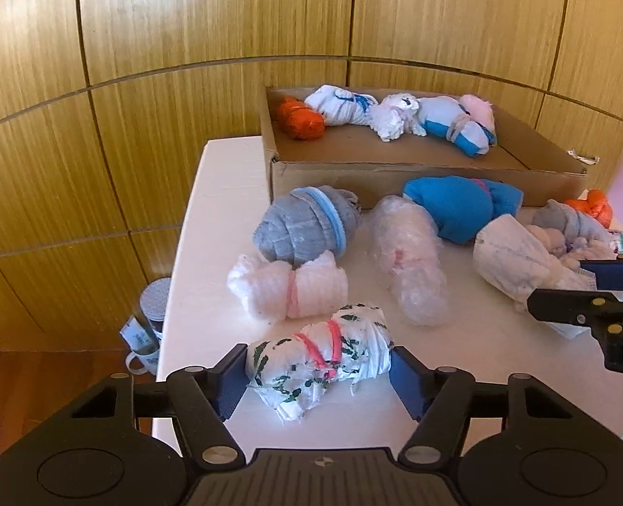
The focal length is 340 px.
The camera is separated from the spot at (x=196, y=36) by 31 cm.
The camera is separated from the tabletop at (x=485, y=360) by 17 cm.
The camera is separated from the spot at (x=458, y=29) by 34 cm.
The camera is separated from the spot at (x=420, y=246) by 19 cm.
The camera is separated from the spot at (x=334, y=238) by 18 cm.
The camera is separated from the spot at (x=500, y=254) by 19 cm.
